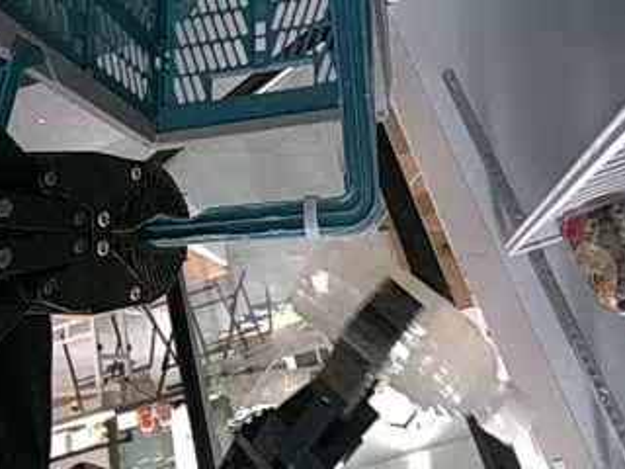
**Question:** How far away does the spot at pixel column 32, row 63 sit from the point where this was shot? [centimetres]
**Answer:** around 26.0 centimetres

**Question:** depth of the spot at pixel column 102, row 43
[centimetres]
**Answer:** around 32.6 centimetres

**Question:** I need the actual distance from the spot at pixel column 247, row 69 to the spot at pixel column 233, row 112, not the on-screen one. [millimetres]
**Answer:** around 58 millimetres

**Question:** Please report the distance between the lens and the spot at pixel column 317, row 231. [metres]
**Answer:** around 0.184 metres

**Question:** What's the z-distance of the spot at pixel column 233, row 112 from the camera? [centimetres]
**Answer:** around 37.3 centimetres

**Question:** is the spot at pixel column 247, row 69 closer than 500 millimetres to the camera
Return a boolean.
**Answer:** true

